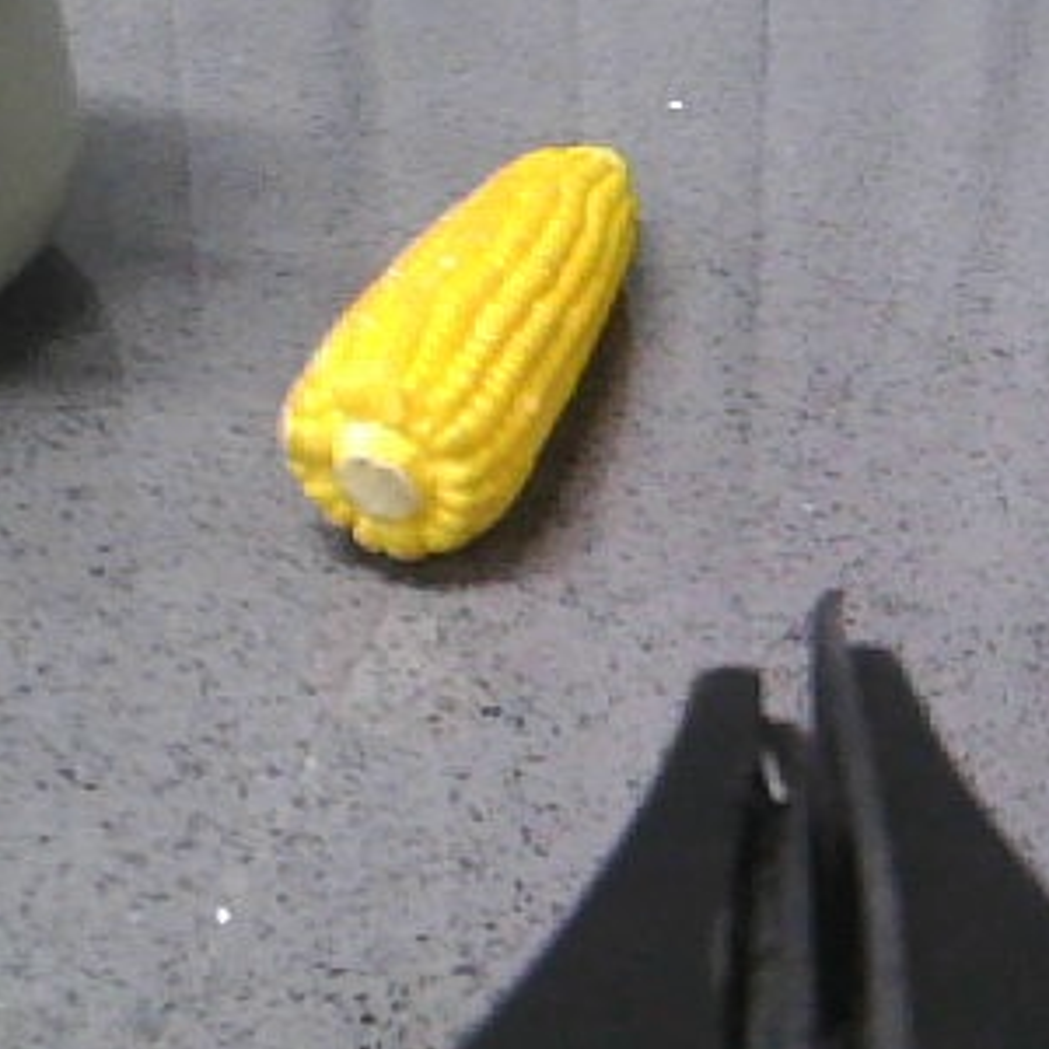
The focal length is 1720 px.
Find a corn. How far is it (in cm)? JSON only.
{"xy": [424, 403], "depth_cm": 34.2}
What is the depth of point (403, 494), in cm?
34.1
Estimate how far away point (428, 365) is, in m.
0.35
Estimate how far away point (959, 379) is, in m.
0.45
